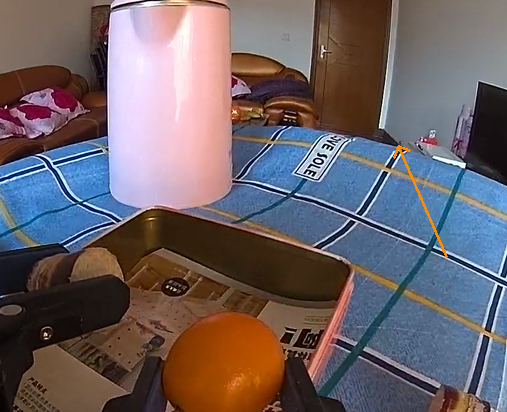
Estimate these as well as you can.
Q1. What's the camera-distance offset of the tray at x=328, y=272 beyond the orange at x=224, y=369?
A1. about 121 mm

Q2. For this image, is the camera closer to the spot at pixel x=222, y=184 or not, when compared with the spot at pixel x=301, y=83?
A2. yes

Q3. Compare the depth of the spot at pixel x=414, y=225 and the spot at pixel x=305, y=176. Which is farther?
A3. the spot at pixel x=305, y=176

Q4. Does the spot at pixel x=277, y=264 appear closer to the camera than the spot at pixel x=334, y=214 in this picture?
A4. yes

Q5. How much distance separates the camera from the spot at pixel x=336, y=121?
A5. about 4334 mm

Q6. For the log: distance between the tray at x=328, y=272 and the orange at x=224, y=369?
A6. about 132 mm

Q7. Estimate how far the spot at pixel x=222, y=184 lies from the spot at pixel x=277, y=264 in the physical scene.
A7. about 176 mm

